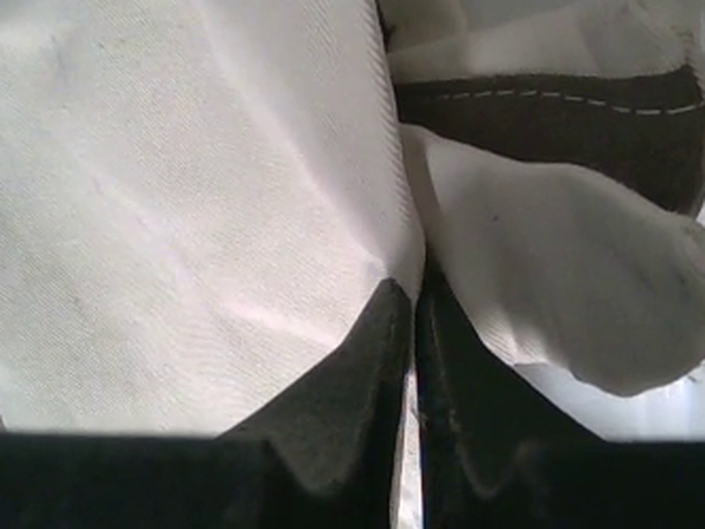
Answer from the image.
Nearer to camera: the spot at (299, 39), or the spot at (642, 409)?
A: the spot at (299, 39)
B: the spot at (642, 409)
A
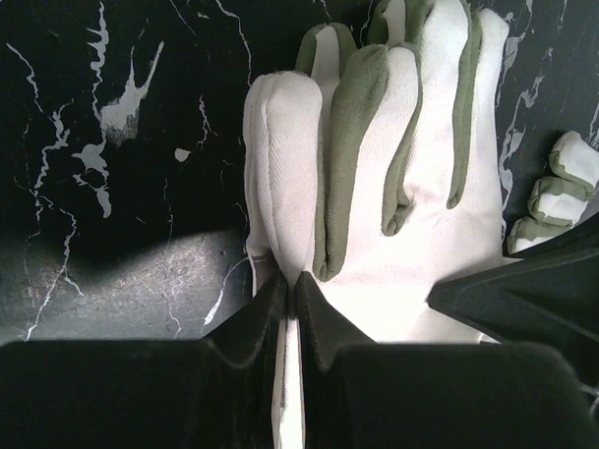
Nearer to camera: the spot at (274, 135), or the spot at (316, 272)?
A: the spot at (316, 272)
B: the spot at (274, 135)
B
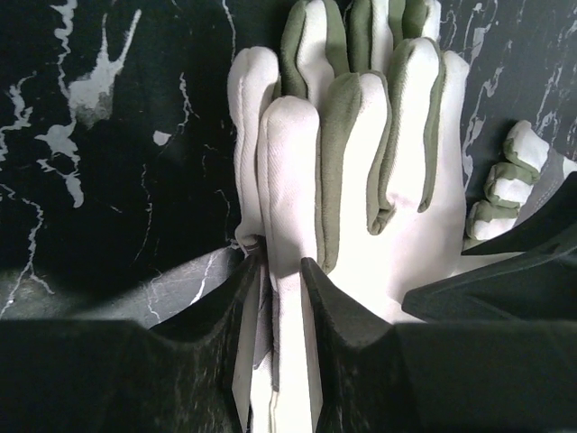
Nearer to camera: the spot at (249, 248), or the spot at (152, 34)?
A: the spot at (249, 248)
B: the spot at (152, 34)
B
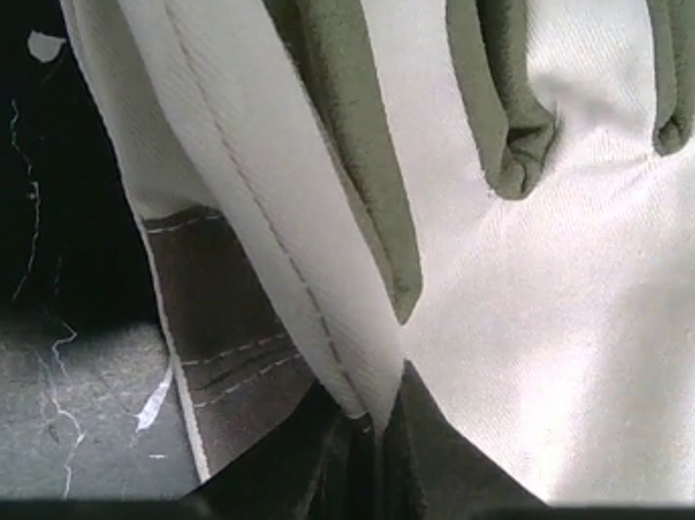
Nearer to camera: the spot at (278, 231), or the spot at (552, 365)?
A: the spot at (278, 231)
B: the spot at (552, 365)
A
